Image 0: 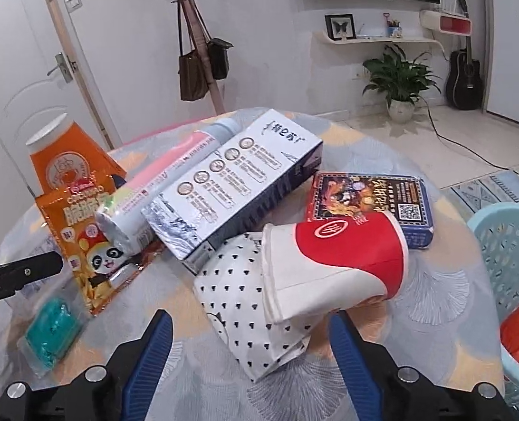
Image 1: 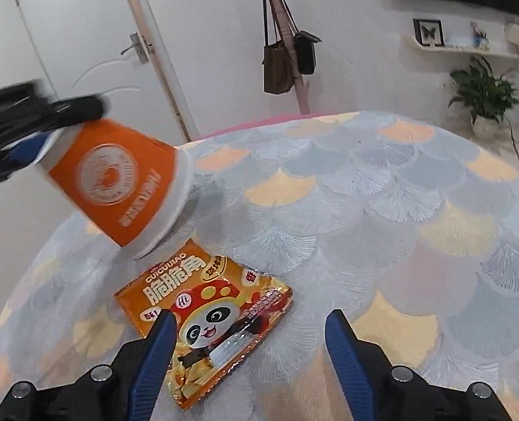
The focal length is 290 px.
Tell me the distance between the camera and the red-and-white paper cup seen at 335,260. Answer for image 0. 138 millimetres.
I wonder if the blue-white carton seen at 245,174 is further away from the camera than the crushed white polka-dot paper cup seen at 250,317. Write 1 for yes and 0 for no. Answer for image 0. 1
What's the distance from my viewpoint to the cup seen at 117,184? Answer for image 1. 179 millimetres.
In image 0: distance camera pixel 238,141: About 221 millimetres from the camera.
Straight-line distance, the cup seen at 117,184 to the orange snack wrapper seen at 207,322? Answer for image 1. It comes to 107 millimetres.
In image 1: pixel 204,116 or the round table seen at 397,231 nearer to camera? The nearer one is the round table seen at 397,231.
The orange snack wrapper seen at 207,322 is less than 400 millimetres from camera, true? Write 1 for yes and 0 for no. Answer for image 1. 1
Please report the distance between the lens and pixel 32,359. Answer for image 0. It's about 164 millimetres away.
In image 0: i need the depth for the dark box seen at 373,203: About 201 millimetres from the camera.
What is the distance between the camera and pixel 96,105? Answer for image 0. Roughly 1520 millimetres.
